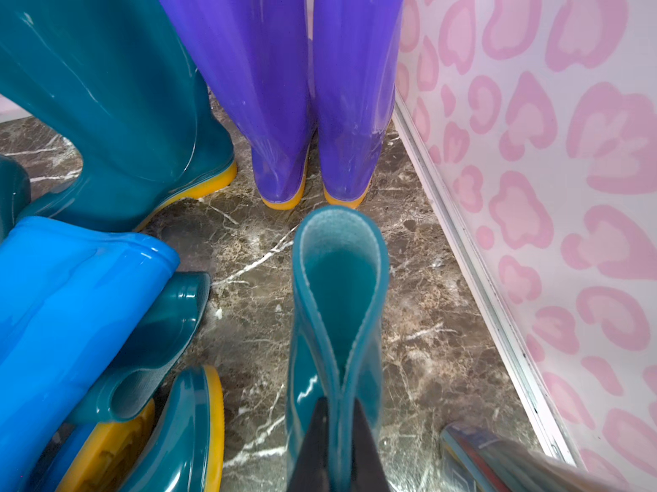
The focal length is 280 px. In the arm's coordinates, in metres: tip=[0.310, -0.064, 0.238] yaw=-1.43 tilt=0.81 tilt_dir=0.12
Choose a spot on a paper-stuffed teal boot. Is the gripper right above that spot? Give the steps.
Paper-stuffed teal boot: pixel (91, 63)
Going straight down, the gripper lands at: (335, 414)
Error right in the picture ≈ -0.161 m
Error up in the picture ≈ 0.184 m
Picture right, in the arm's axes = (cos(yaw), sin(yaw)) = (cos(-1.43), sin(-1.43)) = (0.140, -0.990)
Picture up, in the arm's axes = (-sin(yaw), cos(yaw)) = (0.990, 0.140)
Move = error right * picture right + error up * picture up = -0.161 * (0.140, -0.990) + 0.184 * (0.990, 0.140) = (0.160, 0.185) m
Target = tip + move = (0.310, -0.064) + (0.160, 0.185) = (0.470, 0.121) m
Length of the move = sqrt(0.160^2 + 0.185^2) = 0.245 m
Lined up (within 0.02 m)? 0.245 >= 0.02, so no
